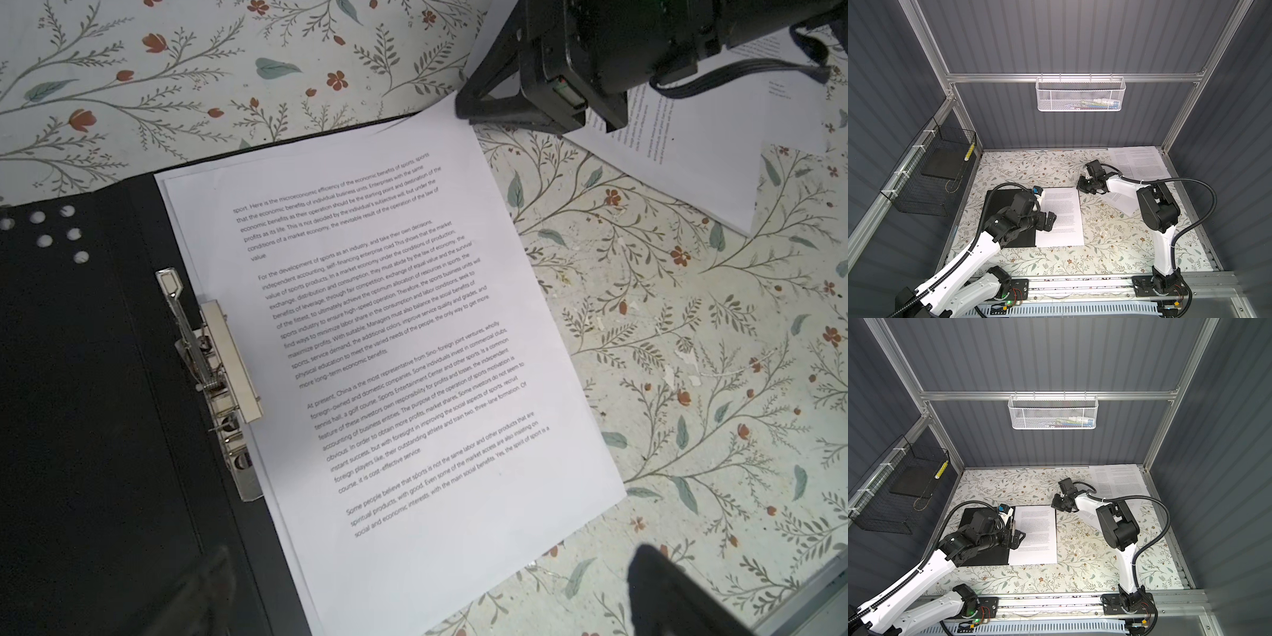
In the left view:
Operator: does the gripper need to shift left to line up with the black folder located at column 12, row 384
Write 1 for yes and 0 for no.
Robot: 1
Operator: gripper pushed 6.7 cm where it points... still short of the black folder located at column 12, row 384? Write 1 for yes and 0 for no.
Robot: 1
